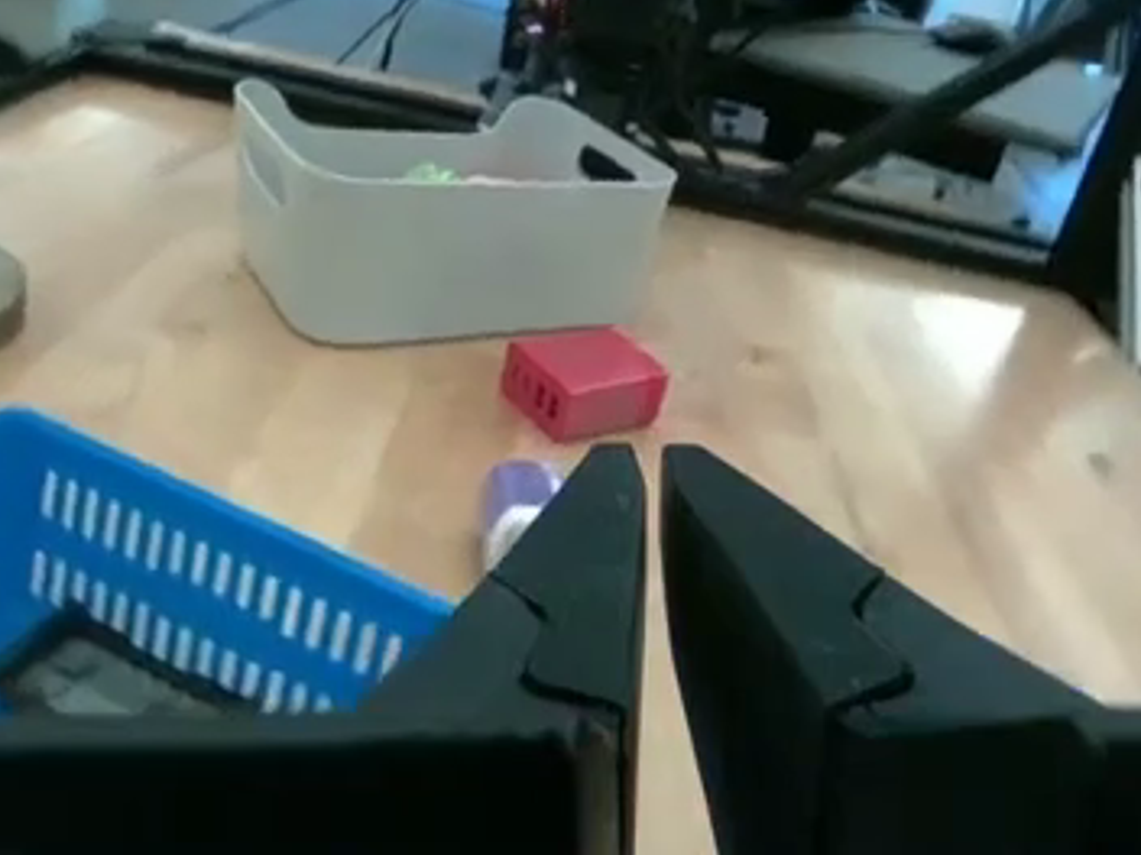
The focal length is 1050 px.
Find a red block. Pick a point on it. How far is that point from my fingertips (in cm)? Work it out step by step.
Where the fingertips would meet: at (644, 482), depth ≈ 11.0 cm
Red block: at (588, 380), depth ≈ 47.1 cm
Ahead = object depth − fingertip depth = 47.1 − 11.0 = 36.1 cm
Right of the fingertips ≈ 0.8 cm
Down from the fingertips ≈ 1.8 cm
Straight-line distance = √(ahead² + right² + down²) = √(36.1² + 0.8² + 1.8²) = 36.2 cm
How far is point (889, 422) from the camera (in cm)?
56.1
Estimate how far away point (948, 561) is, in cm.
44.6
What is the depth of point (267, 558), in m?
0.281
